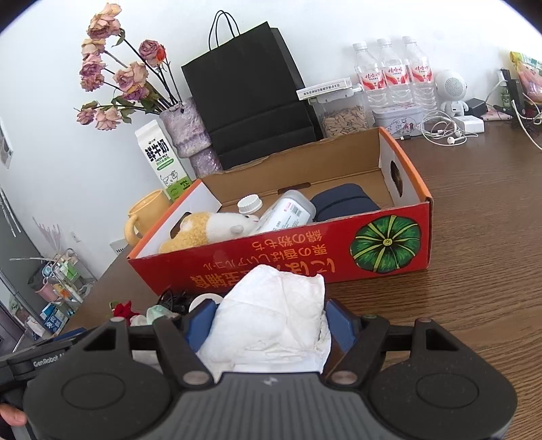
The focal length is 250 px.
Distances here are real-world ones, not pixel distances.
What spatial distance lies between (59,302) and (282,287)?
2181 mm

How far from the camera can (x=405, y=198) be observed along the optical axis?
0.714ft

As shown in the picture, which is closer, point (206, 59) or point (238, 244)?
point (238, 244)

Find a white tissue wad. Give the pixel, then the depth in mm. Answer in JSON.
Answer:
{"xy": [274, 321], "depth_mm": 116}

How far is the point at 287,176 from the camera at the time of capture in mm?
409

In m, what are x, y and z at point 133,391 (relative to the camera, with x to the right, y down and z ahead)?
(-0.032, 0.034, 0.045)

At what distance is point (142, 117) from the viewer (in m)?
0.697

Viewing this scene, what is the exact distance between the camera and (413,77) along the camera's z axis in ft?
1.362

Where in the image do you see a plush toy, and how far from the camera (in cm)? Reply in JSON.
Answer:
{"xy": [210, 228], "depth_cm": 31.0}

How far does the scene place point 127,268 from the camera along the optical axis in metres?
0.445

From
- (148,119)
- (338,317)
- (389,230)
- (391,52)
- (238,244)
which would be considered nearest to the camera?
(338,317)

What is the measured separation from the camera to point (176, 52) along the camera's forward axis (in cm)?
53.1

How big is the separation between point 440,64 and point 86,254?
2029 millimetres

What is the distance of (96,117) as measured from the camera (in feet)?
1.539

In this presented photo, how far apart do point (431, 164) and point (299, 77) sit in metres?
0.356

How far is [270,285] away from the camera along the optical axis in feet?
0.437

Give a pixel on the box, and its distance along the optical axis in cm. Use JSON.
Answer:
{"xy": [305, 260], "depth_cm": 21.3}

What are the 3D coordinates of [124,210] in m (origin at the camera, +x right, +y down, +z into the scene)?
(-0.678, -0.155, 1.015)

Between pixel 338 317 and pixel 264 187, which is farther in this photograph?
pixel 264 187

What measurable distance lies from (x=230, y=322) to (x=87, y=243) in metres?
1.650
